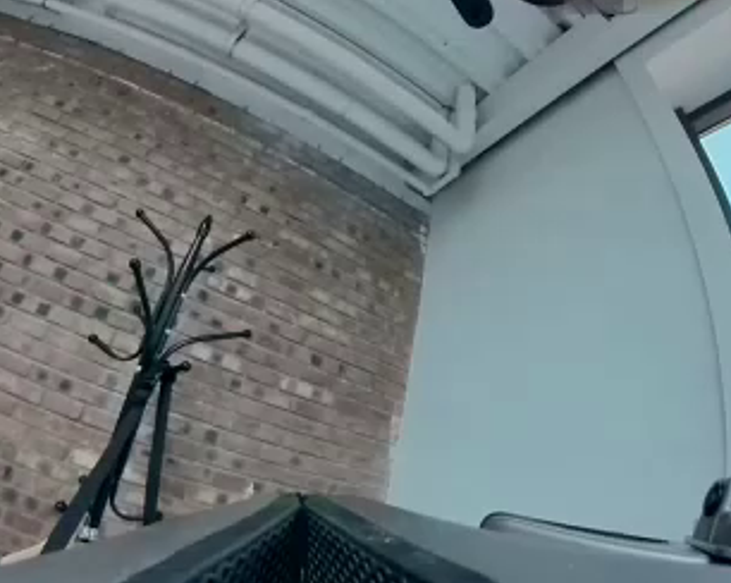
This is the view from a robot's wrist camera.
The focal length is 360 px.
Distance of the surface at x=228, y=125 relative to the surface at x=514, y=130?
1) 0.9 m
2) 1.3 m
3) 0.6 m
2) 1.3 m
Is the surface at x=268, y=108 nearer than 2 m to the camera or not?
1) No
2) Yes
2) Yes
In this picture, how far from the camera is the surface at x=154, y=151?
1) 1.1 m
2) 0.5 m
1) 1.1 m
Need depth of the surface at x=228, y=125 from the camera.
1) 0.4 m
2) 0.8 m
3) 1.3 m
4) 0.2 m
3) 1.3 m
